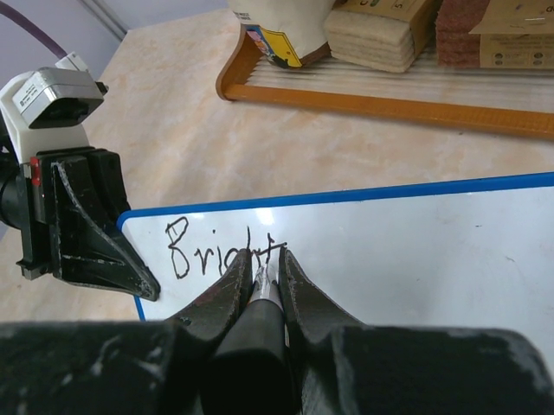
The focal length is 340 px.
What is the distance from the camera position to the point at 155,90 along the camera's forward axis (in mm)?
613

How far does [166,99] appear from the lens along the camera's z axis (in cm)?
58.2

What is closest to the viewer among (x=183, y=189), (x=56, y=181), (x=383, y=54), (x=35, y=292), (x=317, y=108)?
(x=56, y=181)

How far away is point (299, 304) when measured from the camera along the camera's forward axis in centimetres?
9.0

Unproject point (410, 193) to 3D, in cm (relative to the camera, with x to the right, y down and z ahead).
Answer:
(6.6, -0.8, 16.6)

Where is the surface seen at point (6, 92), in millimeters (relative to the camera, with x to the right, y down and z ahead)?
(-182, -79, 225)

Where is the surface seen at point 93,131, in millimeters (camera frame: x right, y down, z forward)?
(-354, -152, 651)

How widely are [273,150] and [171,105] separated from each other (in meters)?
0.25

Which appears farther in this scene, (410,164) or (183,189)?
(183,189)

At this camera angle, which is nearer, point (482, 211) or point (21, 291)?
point (482, 211)

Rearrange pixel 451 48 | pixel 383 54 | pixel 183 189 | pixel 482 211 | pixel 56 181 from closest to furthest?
pixel 482 211
pixel 56 181
pixel 451 48
pixel 383 54
pixel 183 189

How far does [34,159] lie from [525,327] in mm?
311

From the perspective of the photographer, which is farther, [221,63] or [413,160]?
[221,63]

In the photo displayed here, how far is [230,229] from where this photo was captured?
22.0cm

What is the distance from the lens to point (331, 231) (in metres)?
0.19

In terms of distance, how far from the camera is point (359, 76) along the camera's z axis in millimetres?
406

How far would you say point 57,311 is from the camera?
0.48m

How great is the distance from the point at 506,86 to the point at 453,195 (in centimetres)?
24.2

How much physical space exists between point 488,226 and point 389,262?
0.163ft

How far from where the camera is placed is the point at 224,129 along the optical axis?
1.580 ft

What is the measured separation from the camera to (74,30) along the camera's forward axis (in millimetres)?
734

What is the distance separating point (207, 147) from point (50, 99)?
26.7 centimetres

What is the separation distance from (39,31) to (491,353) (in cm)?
30.8
